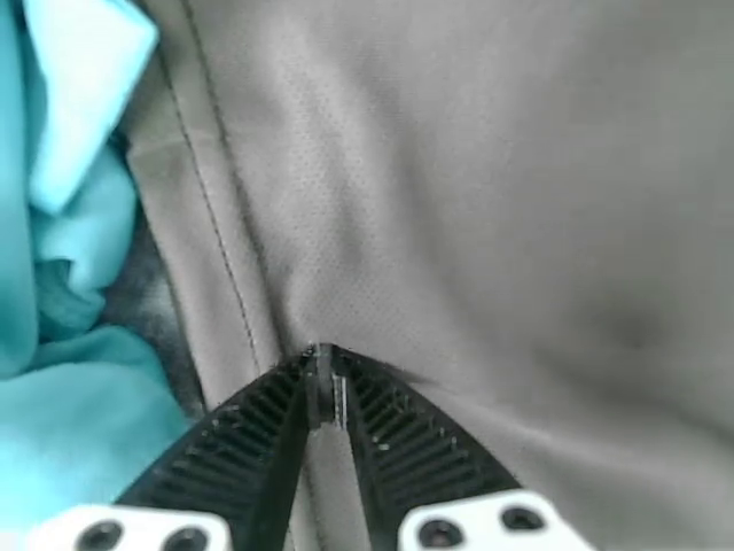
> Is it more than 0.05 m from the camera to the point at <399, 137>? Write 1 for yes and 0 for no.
1
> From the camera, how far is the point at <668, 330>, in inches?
The range from the camera to the point at <668, 330> is 4.7 in.
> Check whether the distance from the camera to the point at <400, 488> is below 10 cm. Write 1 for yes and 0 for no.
1
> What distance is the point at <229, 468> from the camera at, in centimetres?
The camera is separated from the point at <229, 468> by 8.7 cm.
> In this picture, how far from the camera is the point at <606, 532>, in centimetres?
The range from the camera to the point at <606, 532> is 13.4 cm.
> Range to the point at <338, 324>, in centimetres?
The depth of the point at <338, 324> is 11.8 cm.
